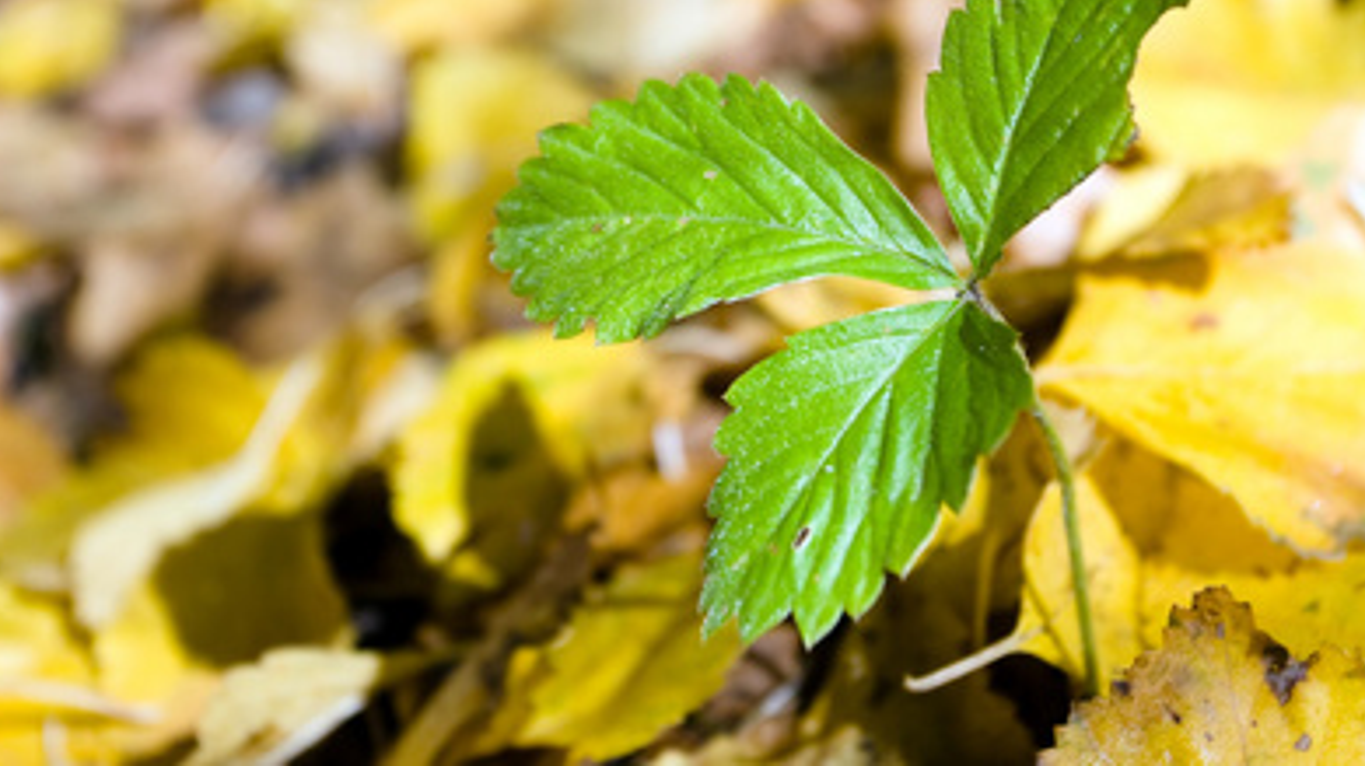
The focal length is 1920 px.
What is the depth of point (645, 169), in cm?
16.4
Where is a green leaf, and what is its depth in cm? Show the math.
Position in the image: (698, 211)
Edge pixels: (498, 222), (904, 201)
Apparent span = √((904 − 498)² + (222 − 201)²) = 407 px
Real span ≈ 3.4 cm
Distance = focal length × real span / apparent span = 1920 × 3.4 / 407 = 16.0 cm
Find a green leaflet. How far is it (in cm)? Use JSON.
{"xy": [1055, 40], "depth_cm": 15.3}
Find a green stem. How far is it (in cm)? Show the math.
Position in the image: (1072, 550)
Edge pixels: (1044, 410), (1097, 694)
Apparent span = √((1097 − 1044)² + (694 − 410)²) = 289 px
Real span ≈ 2.4 cm
Distance = focal length × real span / apparent span = 1920 × 2.4 / 289 = 15.9 cm
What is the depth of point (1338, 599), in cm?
16.7
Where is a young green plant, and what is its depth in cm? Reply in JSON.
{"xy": [838, 215], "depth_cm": 15.8}
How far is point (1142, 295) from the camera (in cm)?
19.4
